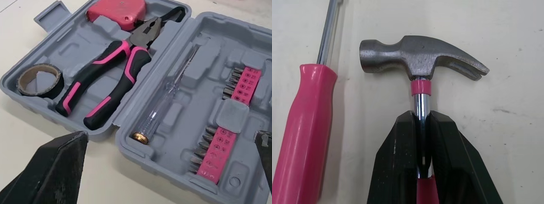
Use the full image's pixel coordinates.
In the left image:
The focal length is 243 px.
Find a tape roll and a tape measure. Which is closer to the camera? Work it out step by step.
Tape roll: pixel (40, 78), depth ≈ 24.2 cm
Tape measure: pixel (115, 11), depth ≈ 28.4 cm
Depths: 24.2 < 28.4
Closer to the camera: tape roll
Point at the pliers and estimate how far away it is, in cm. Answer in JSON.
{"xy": [132, 68], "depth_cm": 23.6}
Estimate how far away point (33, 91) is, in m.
0.24
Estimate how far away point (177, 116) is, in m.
0.21
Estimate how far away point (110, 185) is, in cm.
19.2
